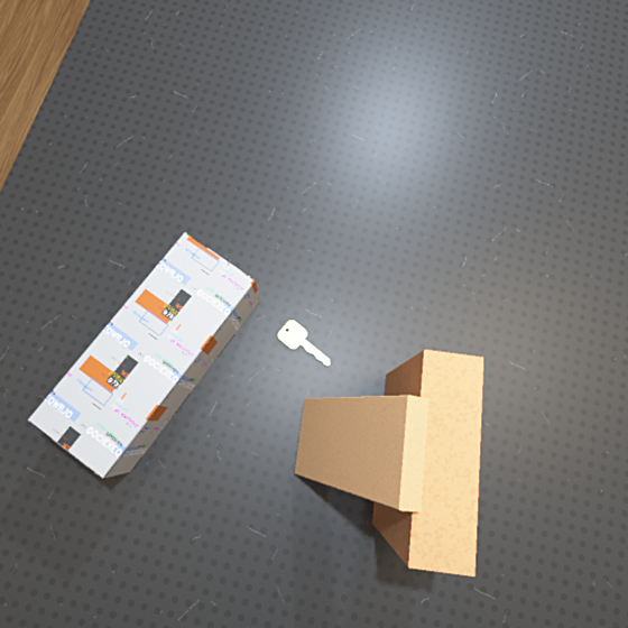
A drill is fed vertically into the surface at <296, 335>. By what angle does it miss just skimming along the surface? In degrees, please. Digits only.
89
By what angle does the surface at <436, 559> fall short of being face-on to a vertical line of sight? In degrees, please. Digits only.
0
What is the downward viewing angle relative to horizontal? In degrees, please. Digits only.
76
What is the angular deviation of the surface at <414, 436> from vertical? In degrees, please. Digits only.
67
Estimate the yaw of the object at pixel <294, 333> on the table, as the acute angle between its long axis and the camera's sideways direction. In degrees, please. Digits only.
39
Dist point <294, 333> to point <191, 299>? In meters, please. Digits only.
0.10
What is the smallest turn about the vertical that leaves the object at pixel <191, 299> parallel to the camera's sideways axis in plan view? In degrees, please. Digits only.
55
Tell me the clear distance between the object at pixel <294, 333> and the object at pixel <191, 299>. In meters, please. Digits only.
0.03
